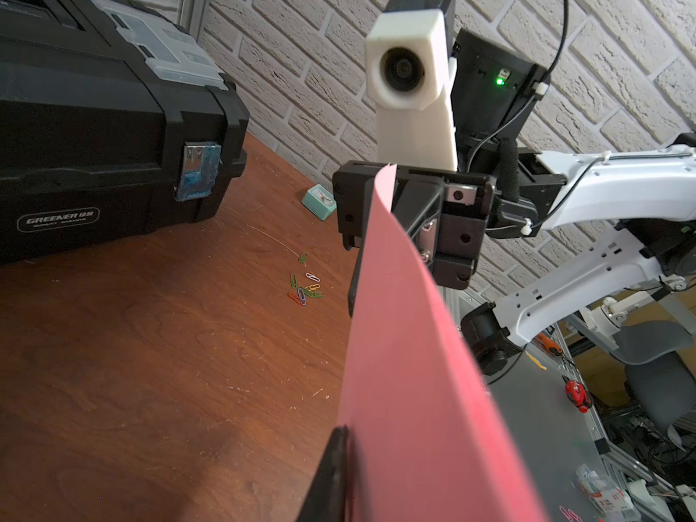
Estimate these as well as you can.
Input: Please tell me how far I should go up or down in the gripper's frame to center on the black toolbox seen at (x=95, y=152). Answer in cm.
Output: The gripper should go 5.5 centimeters up.
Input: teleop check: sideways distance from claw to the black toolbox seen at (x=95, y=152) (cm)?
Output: About 23.9 centimeters to the left.
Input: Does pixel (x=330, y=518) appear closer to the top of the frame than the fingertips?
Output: No.
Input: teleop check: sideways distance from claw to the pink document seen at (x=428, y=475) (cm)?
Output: About 1.0 centimeters to the right.
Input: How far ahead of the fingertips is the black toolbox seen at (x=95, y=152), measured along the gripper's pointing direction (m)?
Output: Roughly 0.215 meters.
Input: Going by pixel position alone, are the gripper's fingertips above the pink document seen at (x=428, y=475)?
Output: Yes.
